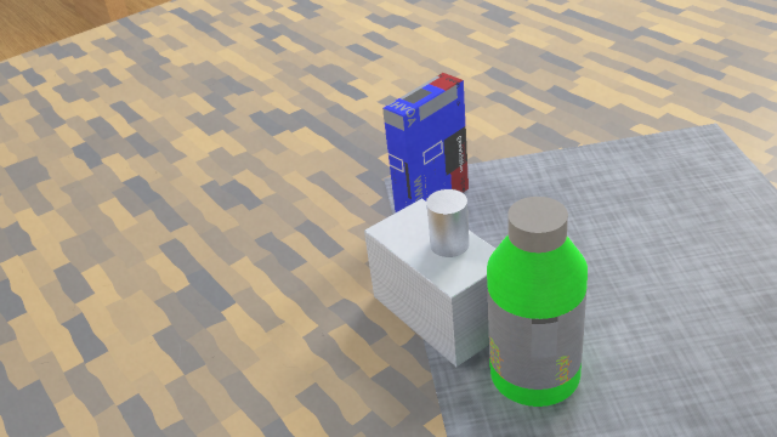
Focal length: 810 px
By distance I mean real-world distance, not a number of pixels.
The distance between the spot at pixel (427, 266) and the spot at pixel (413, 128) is 11.8 cm.
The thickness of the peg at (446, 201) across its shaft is 2.4 cm.
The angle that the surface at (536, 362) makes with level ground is 90°.
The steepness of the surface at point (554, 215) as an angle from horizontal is 0°.
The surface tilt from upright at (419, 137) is 0°.
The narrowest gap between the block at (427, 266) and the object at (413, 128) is 4.2 cm.
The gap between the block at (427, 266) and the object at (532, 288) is 0.7 cm.
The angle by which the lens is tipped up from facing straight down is 52°.
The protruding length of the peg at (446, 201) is 3.3 cm.
